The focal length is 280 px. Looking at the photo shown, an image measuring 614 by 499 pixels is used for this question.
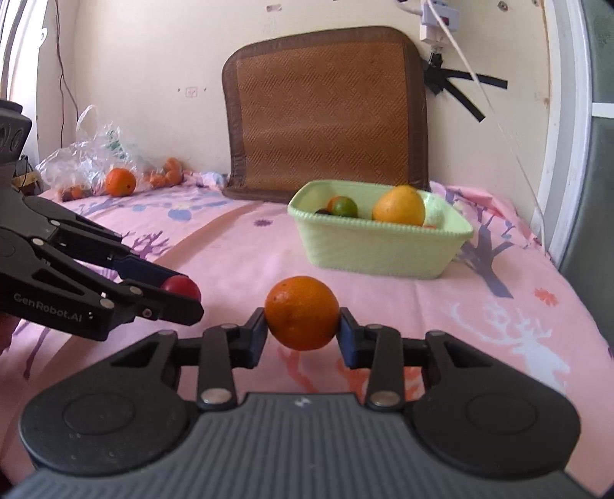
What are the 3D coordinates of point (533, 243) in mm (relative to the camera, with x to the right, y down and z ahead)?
(397, -4, 366)

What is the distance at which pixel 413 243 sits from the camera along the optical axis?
22.5 cm

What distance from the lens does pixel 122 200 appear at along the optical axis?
1.552ft

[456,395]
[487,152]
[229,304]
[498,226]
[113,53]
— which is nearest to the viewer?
[456,395]

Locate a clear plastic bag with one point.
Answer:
(86, 161)

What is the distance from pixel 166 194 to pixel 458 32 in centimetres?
64.9

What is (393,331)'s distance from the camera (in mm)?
91

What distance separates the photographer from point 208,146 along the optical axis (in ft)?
1.969

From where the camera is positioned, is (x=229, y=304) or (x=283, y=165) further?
(x=283, y=165)

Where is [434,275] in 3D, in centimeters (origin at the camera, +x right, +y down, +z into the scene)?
(12.4, 2.7, 24.5)

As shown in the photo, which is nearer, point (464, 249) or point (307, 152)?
point (464, 249)

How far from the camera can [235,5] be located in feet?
1.455

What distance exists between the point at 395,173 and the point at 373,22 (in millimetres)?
297

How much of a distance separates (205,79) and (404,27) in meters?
0.428

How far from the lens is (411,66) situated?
15.77 inches

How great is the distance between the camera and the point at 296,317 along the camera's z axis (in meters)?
0.120

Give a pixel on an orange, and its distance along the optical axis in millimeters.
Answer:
[302,313], 120 millimeters

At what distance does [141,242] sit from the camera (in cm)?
30.6

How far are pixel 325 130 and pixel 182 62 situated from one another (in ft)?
1.279
